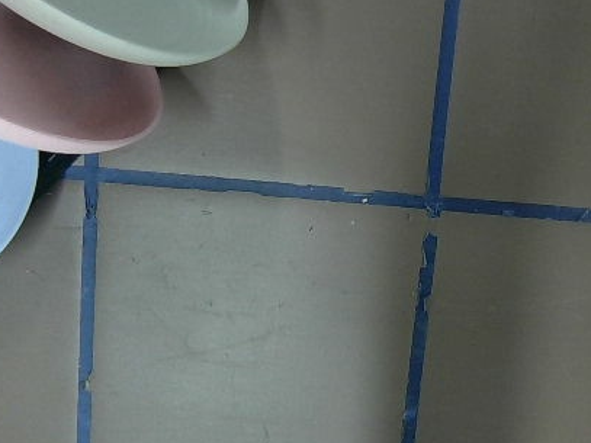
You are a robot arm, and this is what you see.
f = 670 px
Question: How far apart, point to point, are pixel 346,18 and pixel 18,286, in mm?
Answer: 302

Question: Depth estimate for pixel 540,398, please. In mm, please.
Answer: 481

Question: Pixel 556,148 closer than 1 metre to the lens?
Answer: yes

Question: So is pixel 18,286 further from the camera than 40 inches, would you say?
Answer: no

